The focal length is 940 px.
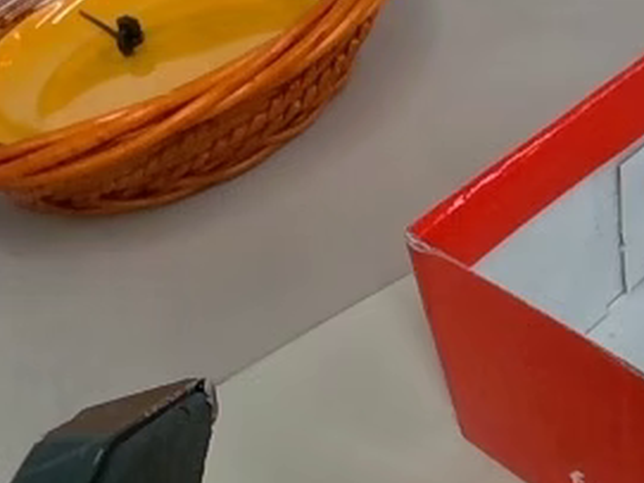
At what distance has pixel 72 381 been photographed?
35.1cm

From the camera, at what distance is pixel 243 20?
493 millimetres

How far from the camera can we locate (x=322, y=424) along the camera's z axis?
30.2 centimetres

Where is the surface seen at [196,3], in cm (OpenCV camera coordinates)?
(-6.2, -11.8, 50.8)

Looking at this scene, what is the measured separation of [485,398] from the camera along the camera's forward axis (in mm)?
248

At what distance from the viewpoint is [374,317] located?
1.089ft

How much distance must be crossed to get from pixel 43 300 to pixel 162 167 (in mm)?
71

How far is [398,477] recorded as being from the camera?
0.28m

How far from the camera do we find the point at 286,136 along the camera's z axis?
428 millimetres

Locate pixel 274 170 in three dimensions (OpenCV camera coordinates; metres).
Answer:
(-0.019, -0.030, 0.423)

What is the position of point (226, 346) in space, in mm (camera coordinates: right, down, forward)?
(-33, 38, 343)

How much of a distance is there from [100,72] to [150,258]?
0.423ft

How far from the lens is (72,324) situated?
0.38 metres

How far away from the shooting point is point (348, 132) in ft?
1.42
